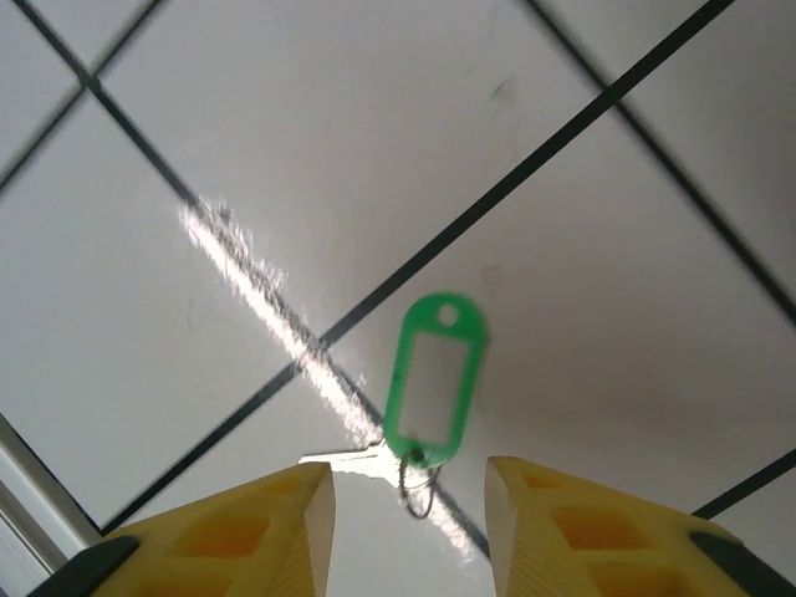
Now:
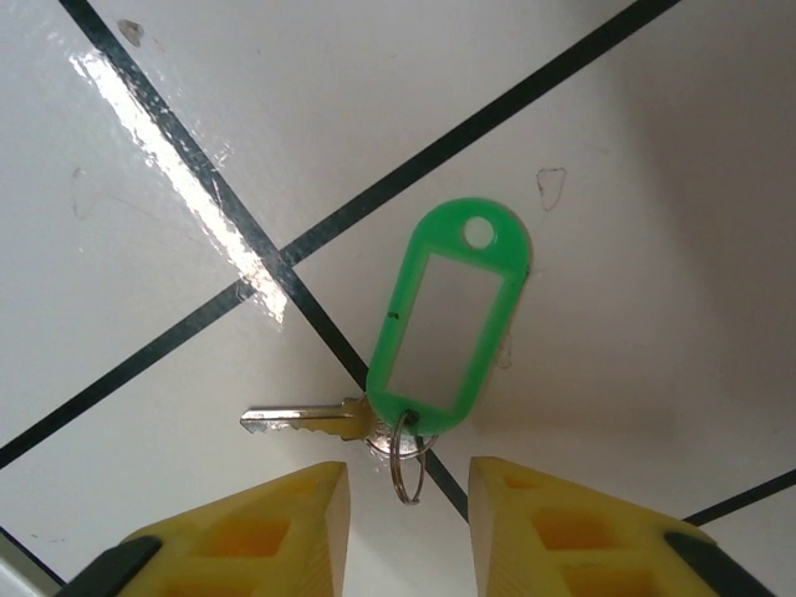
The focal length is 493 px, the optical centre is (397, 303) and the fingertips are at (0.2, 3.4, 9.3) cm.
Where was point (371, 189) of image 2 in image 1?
[373, 293]
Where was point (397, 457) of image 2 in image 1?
[407, 481]
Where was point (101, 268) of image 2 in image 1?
[204, 361]
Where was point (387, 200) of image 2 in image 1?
[384, 299]
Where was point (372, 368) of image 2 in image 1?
[386, 418]
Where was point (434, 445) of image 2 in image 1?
[439, 475]
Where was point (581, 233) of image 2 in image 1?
[518, 308]
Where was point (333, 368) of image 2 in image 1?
[361, 421]
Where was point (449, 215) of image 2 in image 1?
[427, 305]
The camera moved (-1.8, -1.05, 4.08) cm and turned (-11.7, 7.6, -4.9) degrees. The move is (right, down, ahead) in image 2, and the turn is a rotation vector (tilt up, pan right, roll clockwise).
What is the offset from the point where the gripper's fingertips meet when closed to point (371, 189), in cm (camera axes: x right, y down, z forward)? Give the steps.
Same point in image 1: (373, 293)
Lens distortion: small
Without the rotation = (373, 293) rotated by (11.7, -7.6, 4.9) degrees = (310, 184)
Disparity in x = 310 - 371 = -61 px
Pixels from centre = 310 - 397 = -87 px
Depth = (focal length * move right - pixels from centre * move ahead) / disparity = (493 * (-1.8) - (-87) * 4.08) / (-61) = (-887.4 - (-354.96)) / (-61) = -532.44 / (-61) = 8.7 cm
Right of the camera = (x - centre x) * depth / focal length = (371 - 397) * 8.7 / 493 = -0.5 cm
Down from the camera = (y - centre y) * depth / focal length = (189 - 303) * 8.7 / 493 = -2.0 cm
Offset = (right, down, depth) - fingertips = (-0.5, -2.0, 8.7) - (0.2, 3.4, 9.3) = (-0.7, -5.4, -0.6) cm
If I closed now, would that point be between the fingertips? no
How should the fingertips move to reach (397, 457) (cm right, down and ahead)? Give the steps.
Same point in image 1: (407, 481)
Lens distortion: small
Without the rotation = (407, 481) rotated by (11.7, -7.6, 4.9) degrees = (332, 372)
Disparity in y = 372 - 457 = -85 px
Pixels from centre = 372 - 303 = 69 px
Depth = (focal length * move down - pixels from centre * move ahead) / disparity = (493 * (-1.05) - 69 * 4.08) / (-85) = (-517.65 - 281.52) / (-85) = -799.17 / (-85) = 9.4 cm
Right of the camera = (x - centre x) * depth / focal length = (397 - 397) * 9.4 / 493 = 0.0 cm
Down from the camera = (y - centre y) * depth / focal length = (457 - 303) * 9.4 / 493 = 2.9 cm
Offset = (right, down, depth) - fingertips = (0.0, 2.9, 9.4) - (0.2, 3.4, 9.3) = (-0.2, -0.5, 0.1) cm
If I closed now, would that point be between the fingertips? yes
